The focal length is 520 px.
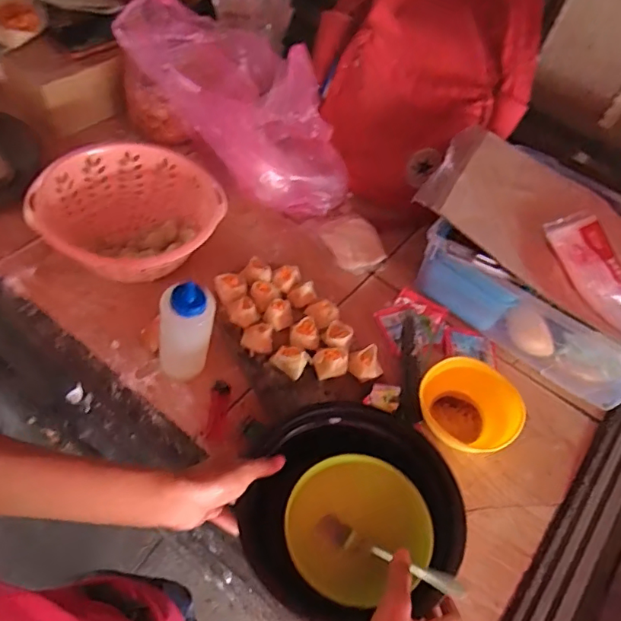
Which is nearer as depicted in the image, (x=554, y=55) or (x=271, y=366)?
(x=271, y=366)

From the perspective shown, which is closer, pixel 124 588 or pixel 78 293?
pixel 124 588

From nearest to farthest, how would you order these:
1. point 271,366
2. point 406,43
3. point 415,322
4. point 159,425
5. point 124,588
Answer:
point 124,588 < point 159,425 < point 271,366 < point 415,322 < point 406,43

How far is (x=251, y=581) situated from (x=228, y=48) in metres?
0.866

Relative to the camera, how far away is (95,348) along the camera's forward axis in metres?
0.686

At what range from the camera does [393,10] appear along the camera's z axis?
888 millimetres

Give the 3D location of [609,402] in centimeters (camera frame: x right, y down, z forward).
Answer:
(41.9, 13.0, 73.5)

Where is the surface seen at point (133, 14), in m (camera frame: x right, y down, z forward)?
(-0.252, -0.417, 0.774)

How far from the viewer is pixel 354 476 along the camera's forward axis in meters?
0.570

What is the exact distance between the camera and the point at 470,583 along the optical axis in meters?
0.566

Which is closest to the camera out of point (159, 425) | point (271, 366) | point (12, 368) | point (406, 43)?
point (159, 425)

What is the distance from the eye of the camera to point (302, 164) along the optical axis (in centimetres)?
84.3

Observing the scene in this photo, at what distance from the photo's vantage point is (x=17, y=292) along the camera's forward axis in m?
0.719

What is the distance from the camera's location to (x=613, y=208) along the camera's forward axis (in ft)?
2.727

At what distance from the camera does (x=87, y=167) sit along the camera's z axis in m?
0.783

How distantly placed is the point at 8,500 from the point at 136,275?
1.335 ft

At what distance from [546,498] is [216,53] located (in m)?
0.803

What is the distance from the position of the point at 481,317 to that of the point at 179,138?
594 mm

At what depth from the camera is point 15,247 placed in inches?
29.66

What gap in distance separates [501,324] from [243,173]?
0.450 meters

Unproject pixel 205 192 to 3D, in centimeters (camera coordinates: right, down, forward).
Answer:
(-16.0, -17.7, 80.3)

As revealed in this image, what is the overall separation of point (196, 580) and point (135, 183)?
0.990m

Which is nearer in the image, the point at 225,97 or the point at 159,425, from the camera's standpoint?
the point at 159,425
